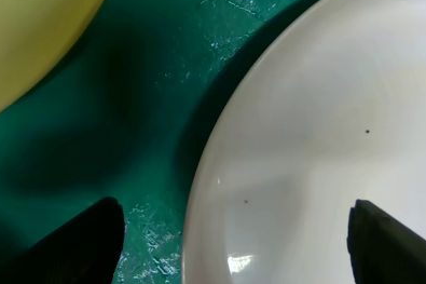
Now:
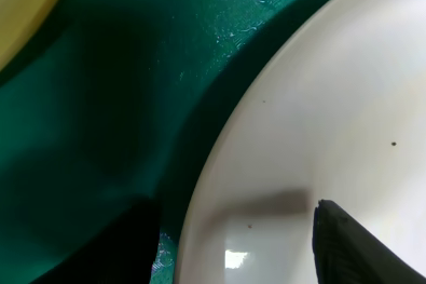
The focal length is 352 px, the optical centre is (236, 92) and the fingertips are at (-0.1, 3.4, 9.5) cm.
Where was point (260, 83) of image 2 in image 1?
[251, 80]
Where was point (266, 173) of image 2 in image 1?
[258, 155]
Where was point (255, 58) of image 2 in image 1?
[247, 59]
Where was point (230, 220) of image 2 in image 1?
[227, 198]
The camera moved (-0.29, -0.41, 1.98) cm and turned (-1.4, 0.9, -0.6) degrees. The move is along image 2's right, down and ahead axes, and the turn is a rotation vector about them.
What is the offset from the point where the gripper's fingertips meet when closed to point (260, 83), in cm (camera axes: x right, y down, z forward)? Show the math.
Match in image 1: (251, 80)
Lens distortion: small
Without the rotation = (251, 80) rotated by (1.4, -0.9, 0.6) degrees = (246, 72)
Parallax in x = 246 - 260 = -14 px
Pixels from centre = 246 - 236 = 10 px
Depth = (focal length × move right - pixels from centre × move ahead) / parallax = (352 × (-0.29) - 10 × 1.98) / (-14) = (-102.08 - 19.8) / (-14) = -121.88 / (-14) = 8.7 cm
Right of the camera = (x - centre x) × depth / focal length = (260 - 236) × 8.7 / 352 = 0.6 cm
Down from the camera = (y - centre y) × depth / focal length = (83 - 92) × 8.7 / 352 = -0.2 cm
From the fingertips = (right, down, depth) - fingertips = (0.6, -0.2, 8.7) - (-0.1, 3.4, 9.5) = (0.7, -3.6, -0.8) cm
Between the fingers? no
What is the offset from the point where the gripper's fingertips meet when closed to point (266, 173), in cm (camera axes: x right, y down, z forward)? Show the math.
Match in image 1: (258, 155)
Lens distortion: small
Without the rotation = (258, 155) rotated by (1.4, -0.9, 0.6) degrees = (252, 146)
Parallax in y = 146 - 173 = -27 px
Pixels from centre = 146 - 92 = 54 px
Depth = (focal length × move down - pixels from centre × move ahead) / parallax = (352 × (-0.41) - 54 × 1.98) / (-27) = (-144.32 - 106.92) / (-27) = -251.24 / (-27) = 9.3 cm
Right of the camera = (x - centre x) × depth / focal length = (266 - 236) × 9.3 / 352 = 0.8 cm
Down from the camera = (y - centre y) × depth / focal length = (173 - 92) × 9.3 / 352 = 2.1 cm
From the fingertips = (right, down, depth) - fingertips = (0.8, 2.1, 9.3) - (-0.1, 3.4, 9.5) = (0.9, -1.3, -0.2) cm
Between the fingers? maybe
